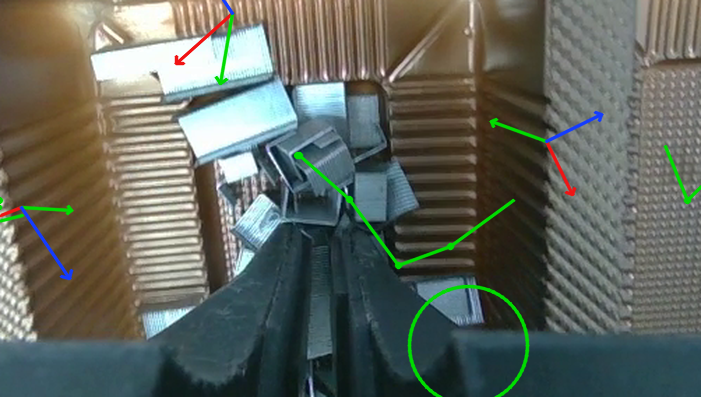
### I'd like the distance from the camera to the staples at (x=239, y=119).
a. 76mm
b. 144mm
b

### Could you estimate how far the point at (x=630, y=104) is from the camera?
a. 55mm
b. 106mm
b

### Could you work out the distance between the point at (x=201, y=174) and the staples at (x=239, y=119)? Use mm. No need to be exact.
18mm

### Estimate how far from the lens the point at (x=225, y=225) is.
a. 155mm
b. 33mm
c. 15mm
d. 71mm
a

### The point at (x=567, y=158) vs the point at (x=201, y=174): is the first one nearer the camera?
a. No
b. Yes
b

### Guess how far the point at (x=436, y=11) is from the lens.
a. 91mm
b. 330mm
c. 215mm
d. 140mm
d

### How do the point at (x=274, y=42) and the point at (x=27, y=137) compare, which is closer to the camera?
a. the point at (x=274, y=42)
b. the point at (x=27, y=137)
b

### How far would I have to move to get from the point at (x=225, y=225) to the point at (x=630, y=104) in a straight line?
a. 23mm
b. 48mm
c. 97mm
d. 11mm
c

